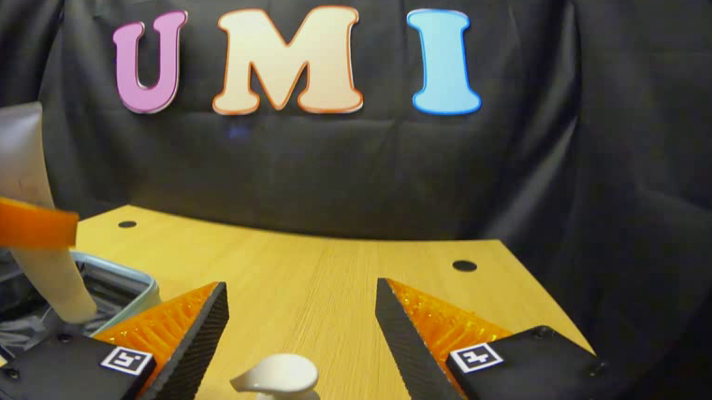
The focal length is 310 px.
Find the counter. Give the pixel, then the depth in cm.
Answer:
[305, 277], 56.8 cm

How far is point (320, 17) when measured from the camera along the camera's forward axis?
2.040ft

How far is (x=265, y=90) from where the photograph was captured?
67.5 centimetres

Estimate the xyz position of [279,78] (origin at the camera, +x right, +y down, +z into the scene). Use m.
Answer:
(-0.185, -0.342, 0.667)

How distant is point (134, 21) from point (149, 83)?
0.860 feet

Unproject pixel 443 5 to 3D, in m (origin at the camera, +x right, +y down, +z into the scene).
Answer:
(0.267, -0.568, 0.619)

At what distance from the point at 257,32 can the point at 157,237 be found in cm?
65.0

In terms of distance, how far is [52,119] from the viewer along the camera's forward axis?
0.608 m

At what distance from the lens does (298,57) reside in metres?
0.653

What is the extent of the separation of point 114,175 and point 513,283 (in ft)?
3.709

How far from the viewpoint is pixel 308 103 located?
693 mm

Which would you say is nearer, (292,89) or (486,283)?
(486,283)

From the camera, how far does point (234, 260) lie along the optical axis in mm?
591

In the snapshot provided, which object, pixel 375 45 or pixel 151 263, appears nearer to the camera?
pixel 151 263

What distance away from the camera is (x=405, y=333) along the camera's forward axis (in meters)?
0.119

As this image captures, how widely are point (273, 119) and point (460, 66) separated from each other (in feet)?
1.674

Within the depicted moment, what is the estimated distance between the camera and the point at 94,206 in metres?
0.758
